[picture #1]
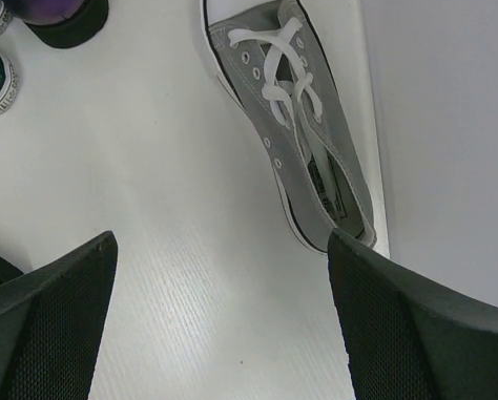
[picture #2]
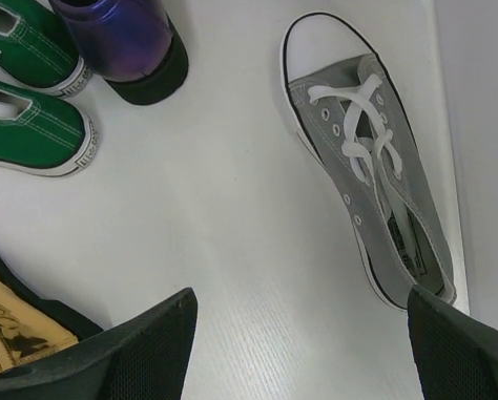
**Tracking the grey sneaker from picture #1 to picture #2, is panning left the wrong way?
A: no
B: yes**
B

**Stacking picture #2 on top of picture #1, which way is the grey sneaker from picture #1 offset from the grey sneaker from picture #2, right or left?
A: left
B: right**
A

